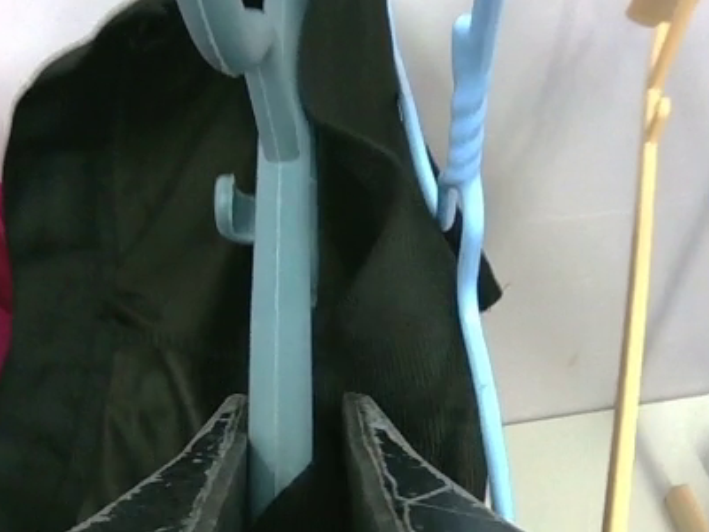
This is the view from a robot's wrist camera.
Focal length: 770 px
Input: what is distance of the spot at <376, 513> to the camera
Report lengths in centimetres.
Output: Maybe 8.9 centimetres.
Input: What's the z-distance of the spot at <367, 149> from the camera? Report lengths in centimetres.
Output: Its depth is about 16.0 centimetres.
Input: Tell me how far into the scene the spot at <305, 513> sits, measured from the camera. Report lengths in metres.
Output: I'd estimate 0.123 metres.
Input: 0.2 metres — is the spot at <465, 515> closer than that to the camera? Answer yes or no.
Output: yes
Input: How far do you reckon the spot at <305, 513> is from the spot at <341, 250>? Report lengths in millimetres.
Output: About 58 millimetres apart.
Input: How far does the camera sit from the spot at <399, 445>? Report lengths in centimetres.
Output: I'd say 11.2 centimetres.
